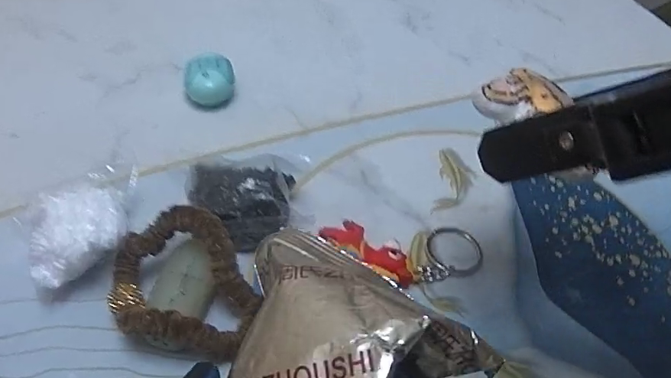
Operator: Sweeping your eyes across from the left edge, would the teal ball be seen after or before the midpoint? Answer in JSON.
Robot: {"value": "before"}
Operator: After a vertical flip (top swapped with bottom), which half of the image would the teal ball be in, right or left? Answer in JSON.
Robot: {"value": "left"}
